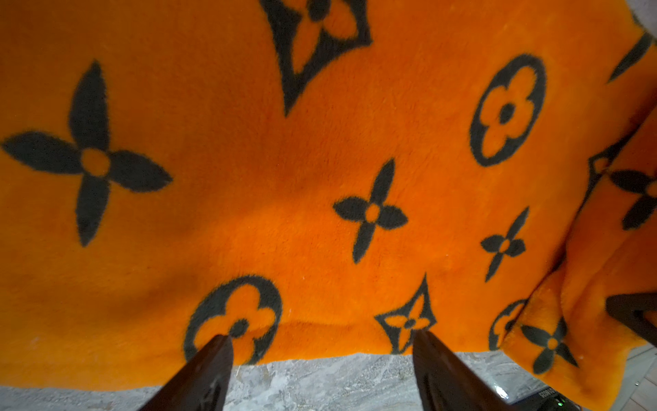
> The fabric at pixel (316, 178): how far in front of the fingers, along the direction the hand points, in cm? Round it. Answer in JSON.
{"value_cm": 5}
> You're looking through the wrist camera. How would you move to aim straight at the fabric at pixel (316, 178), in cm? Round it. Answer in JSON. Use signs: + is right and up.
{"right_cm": -1, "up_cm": 5}
